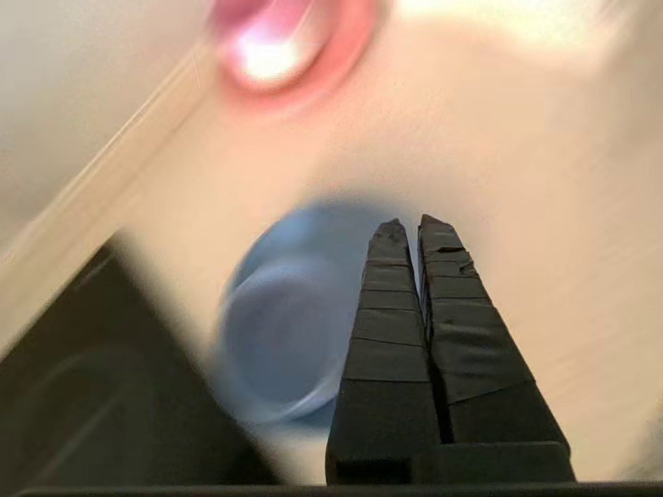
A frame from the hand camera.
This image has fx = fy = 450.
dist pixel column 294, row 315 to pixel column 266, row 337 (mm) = 32
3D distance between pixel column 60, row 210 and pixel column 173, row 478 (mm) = 394
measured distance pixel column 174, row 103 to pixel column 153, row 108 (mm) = 27
